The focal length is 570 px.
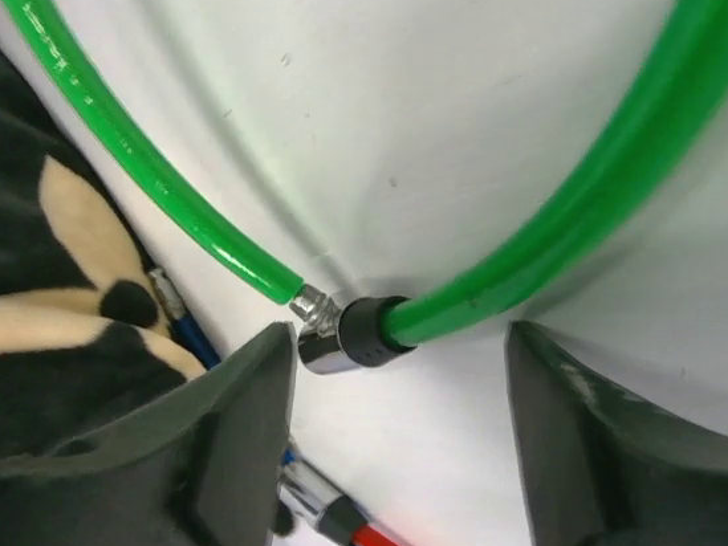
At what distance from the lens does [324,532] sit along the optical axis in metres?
0.338

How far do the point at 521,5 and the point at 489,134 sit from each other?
27 millimetres

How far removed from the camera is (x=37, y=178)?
0.301 m

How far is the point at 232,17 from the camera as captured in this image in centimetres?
15.6

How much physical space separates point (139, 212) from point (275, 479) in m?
0.217

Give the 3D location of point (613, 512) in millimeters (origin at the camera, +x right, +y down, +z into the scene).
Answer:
(34, 32, 75)

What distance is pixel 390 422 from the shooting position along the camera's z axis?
237mm

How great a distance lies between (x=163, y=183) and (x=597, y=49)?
12.8 cm

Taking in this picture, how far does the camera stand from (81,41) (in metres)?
0.236

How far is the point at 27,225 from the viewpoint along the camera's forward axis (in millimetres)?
288

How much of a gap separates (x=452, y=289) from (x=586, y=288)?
3.0 centimetres

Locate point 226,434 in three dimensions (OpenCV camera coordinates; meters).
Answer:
(-0.022, 0.026, 0.095)

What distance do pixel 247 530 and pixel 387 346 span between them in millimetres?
67

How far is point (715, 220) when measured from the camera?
9.2cm

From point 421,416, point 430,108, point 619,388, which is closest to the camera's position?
point 619,388

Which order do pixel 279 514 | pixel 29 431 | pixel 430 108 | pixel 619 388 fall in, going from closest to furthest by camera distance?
1. pixel 619 388
2. pixel 430 108
3. pixel 29 431
4. pixel 279 514

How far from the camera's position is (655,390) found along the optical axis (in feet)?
0.404

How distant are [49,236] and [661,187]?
28.3 centimetres

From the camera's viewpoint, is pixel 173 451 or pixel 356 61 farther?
pixel 356 61

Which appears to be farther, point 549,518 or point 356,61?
point 356,61

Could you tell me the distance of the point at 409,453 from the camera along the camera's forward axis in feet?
0.794

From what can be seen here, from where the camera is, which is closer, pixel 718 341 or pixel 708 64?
pixel 708 64

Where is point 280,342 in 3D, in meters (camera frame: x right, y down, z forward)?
(-0.019, 0.016, 0.133)
